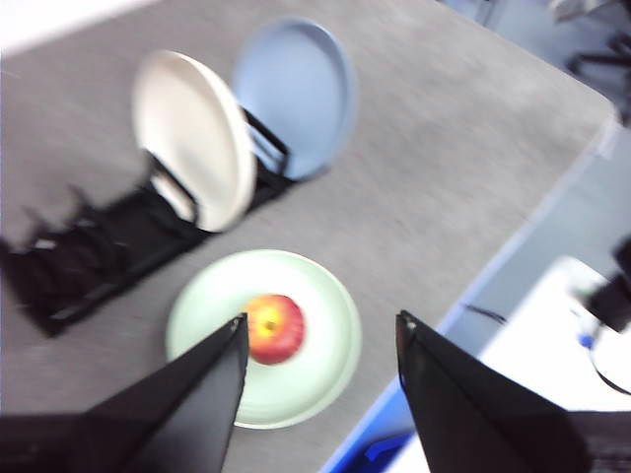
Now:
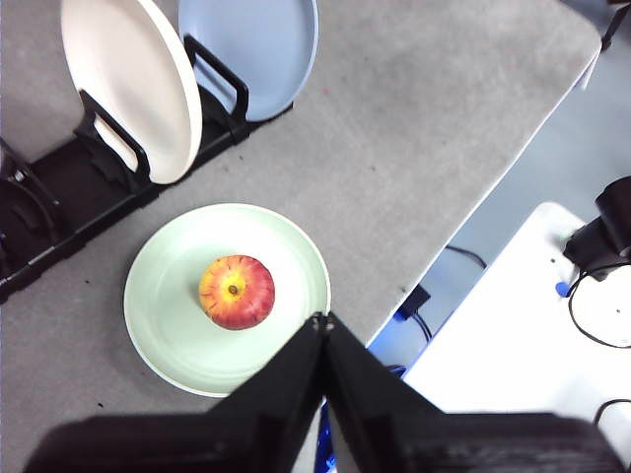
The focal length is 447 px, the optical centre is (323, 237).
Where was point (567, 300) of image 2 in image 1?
[589, 350]
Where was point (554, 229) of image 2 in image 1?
[574, 282]
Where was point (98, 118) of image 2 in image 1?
[158, 174]
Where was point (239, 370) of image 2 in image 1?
[270, 405]
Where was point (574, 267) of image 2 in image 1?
[594, 319]
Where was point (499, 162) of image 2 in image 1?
[520, 220]
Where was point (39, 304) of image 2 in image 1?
[94, 335]
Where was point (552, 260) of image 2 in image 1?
[573, 312]
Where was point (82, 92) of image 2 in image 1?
[146, 152]
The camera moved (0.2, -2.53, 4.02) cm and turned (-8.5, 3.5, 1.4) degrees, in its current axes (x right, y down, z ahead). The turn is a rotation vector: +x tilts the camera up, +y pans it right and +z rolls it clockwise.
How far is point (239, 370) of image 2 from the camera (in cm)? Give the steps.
Match in image 1: (270, 405)
Lens distortion: small
Without the rotation = (270, 405) rotated by (8.5, -3.5, -1.4) degrees = (248, 335)
Disparity in y = 335 − 370 = -35 px
Pixels from centre = 335 − 237 = 98 px
Depth = (focal length × move down − pixels from centre × move ahead) / disparity = (447 × (-2.53) − 98 × 4.02) / (-35) = (-1130.91 − 393.96) / (-35) = -1524.87 / (-35) = 43.6 cm
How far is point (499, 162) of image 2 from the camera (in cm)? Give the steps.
Match in image 1: (520, 220)
Lens distortion: small
Without the rotation = (520, 220) rotated by (8.5, -3.5, -1.4) degrees = (490, 149)
Disparity in y = 149 − 162 = -13 px
Pixels from centre = 149 − 237 = -88 px
Depth = (focal length × move down − pixels from centre × move ahead) / disparity = (447 × (-2.53) − (-88) × 4.02) / (-13) = (-1130.91 − (-353.76)) / (-13) = -777.15 / (-13) = 59.8 cm
